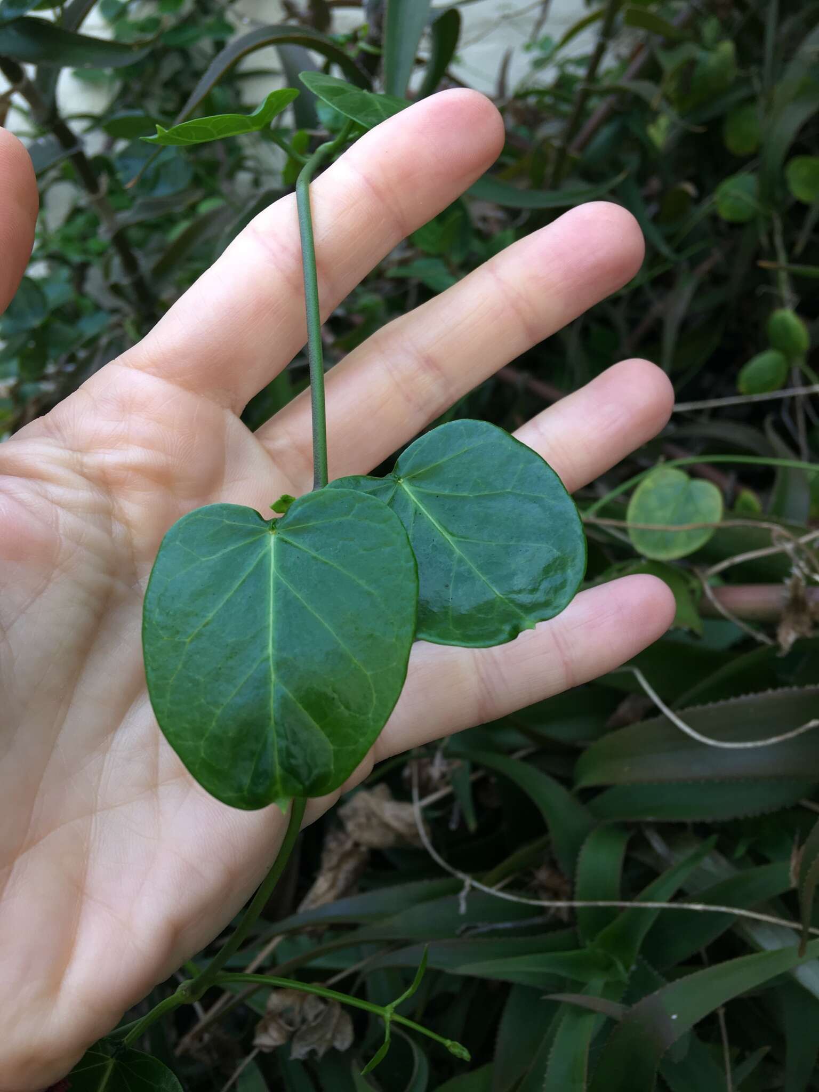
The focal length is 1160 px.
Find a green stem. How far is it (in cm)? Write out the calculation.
Pixel: (315, 308)
Endpoints: (315, 151), (315, 488)
Size in pixels = 488 - 151 = 337 px
Actual size ~ 5.7 cm
Distance from the camera = focal length * actual size / size in pixels = 1160 * 5.7 / 337 = 19.6 cm
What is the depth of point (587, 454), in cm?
25.6
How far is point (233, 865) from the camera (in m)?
0.20
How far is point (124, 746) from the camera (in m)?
0.20
